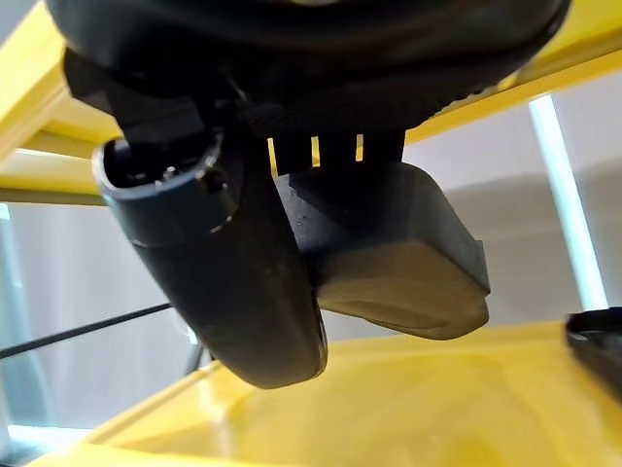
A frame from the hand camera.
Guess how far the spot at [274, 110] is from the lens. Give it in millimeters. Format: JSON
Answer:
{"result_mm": 63}
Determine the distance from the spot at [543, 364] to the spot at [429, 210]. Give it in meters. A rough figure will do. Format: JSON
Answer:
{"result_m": 0.25}
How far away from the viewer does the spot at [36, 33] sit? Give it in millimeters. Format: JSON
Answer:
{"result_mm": 179}
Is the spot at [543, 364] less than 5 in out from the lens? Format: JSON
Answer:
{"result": false}
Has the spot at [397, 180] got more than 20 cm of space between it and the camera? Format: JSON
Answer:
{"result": false}
